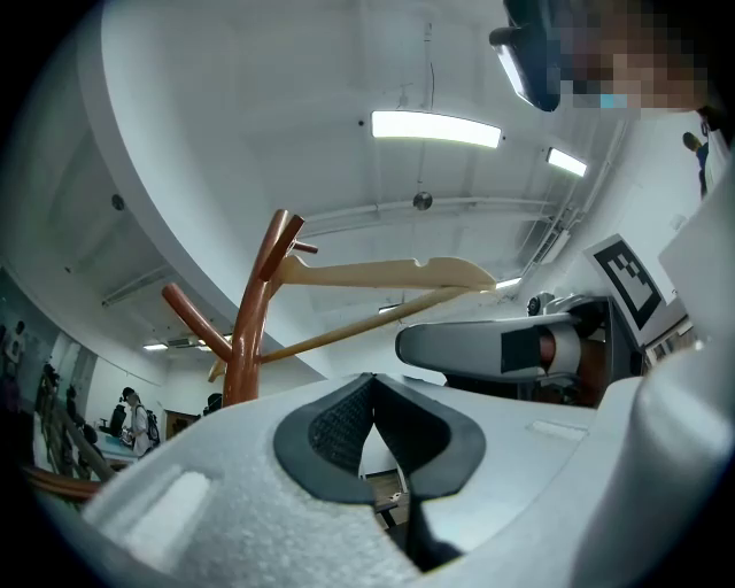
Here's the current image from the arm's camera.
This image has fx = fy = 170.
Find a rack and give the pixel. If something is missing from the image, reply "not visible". (247, 334)
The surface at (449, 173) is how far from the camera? ~193 centimeters
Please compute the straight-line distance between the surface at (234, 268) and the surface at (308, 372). ~212 centimeters
